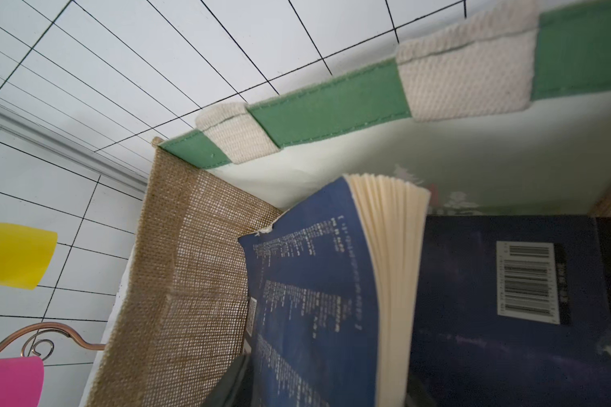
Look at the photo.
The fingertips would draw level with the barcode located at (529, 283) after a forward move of fifty-one millimetres.
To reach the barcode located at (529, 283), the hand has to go right.
